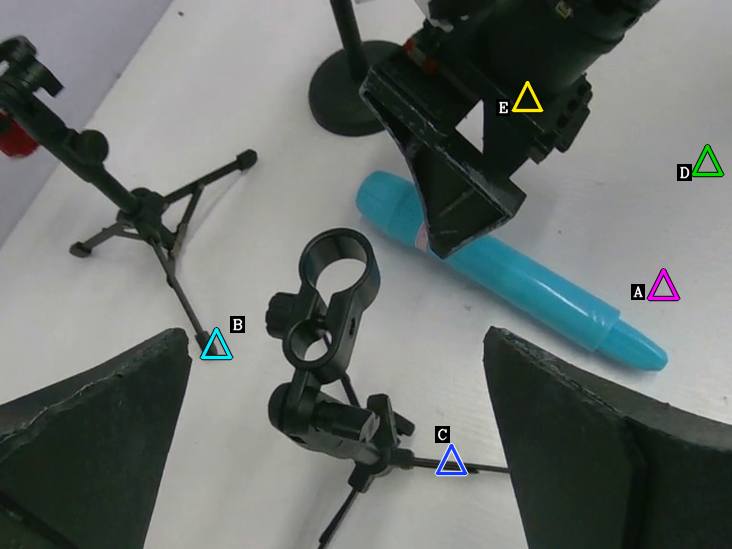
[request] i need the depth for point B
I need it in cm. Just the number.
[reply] 39.2
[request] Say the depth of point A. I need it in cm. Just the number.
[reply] 34.2
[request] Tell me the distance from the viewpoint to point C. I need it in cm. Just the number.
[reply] 32.1
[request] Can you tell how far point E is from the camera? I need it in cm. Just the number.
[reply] 24.8
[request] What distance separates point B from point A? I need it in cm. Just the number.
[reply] 32.9
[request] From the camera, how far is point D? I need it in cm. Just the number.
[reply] 37.3
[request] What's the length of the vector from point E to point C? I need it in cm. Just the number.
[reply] 22.1
